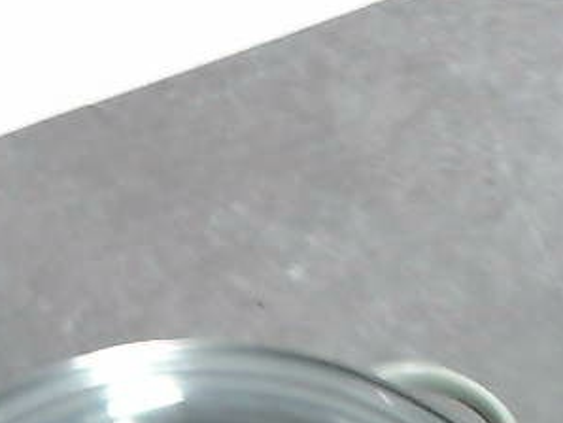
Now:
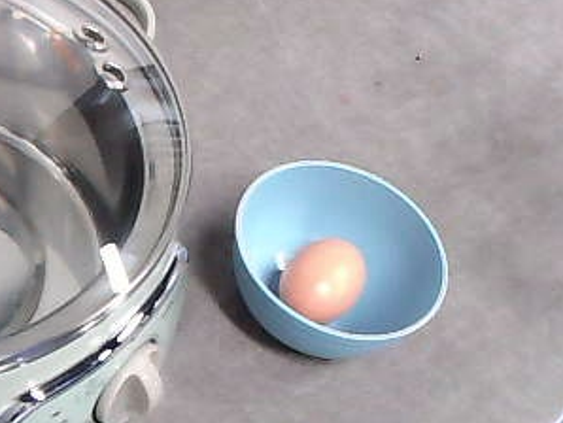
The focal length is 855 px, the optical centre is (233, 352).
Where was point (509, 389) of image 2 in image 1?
out of view
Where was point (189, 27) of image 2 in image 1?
[505, 362]
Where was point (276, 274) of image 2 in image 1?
out of view
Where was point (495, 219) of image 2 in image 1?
out of view
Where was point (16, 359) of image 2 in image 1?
out of view
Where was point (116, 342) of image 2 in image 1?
out of view
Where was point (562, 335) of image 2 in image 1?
out of view
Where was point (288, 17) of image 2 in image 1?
out of view
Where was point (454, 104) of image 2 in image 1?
out of view
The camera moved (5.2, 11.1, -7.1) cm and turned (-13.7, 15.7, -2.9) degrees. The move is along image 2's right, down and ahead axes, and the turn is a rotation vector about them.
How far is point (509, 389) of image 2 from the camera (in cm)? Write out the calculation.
Match in image 1: out of view, so can't triangulate
Depth ~ 50.0 cm
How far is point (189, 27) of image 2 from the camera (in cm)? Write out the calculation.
Match in image 1: (505, 362)
Lens distortion: small
With the camera's turn undone = (505, 362) rotated by (13.7, -15.7, 2.9) degrees = (269, 165)
Parallax in y = 165 - 27 = 138 px
Pixels from centre = 165 - 352 = -187 px
Depth = (focal length * move down - pixels from centre * move ahead) / parallax = (855 * 11.1 - (-187) * (-7.1)) / 138 = (9490.5 - 1327.7) / 138 = 8162.8 / 138 = 59.2 cm
